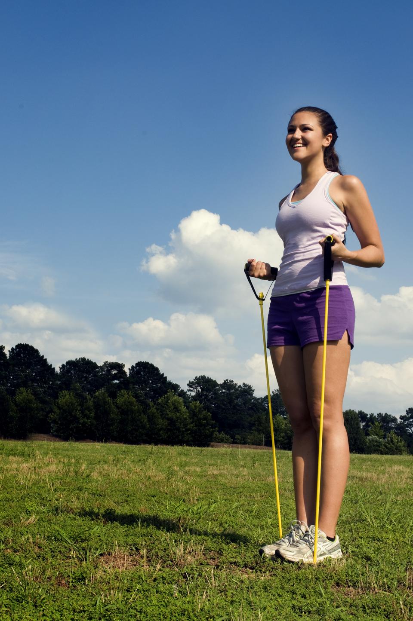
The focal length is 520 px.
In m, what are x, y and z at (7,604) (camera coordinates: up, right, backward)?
(-1.38, -0.93, -2.42)

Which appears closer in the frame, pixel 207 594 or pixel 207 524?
pixel 207 594

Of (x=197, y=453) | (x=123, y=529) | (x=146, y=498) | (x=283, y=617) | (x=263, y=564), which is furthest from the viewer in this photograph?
(x=197, y=453)

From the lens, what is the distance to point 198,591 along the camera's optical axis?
8.40 ft

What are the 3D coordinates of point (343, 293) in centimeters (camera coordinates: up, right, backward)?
(11, 90, -337)

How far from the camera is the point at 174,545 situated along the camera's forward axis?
10.9 feet

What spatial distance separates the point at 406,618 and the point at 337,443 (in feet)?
3.36

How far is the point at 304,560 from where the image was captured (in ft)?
10.0

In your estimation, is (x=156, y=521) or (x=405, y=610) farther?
(x=156, y=521)

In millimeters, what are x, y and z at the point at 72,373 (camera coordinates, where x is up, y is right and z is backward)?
(-9683, -20659, -79438)

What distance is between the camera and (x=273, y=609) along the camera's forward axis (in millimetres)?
2410

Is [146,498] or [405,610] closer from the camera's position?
[405,610]

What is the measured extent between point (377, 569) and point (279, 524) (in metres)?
0.68

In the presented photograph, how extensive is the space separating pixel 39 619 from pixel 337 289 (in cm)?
244

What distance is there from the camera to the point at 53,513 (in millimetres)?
4387

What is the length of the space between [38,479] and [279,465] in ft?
24.3

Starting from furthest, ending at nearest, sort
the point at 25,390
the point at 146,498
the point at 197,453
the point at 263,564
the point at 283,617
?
1. the point at 25,390
2. the point at 197,453
3. the point at 146,498
4. the point at 263,564
5. the point at 283,617

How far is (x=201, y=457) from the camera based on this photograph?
53.5 ft

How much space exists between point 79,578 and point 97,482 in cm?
383

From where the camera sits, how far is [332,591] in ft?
8.89

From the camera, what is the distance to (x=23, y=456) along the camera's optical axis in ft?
34.3

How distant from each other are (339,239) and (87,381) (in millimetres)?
78656

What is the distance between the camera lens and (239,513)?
182 inches
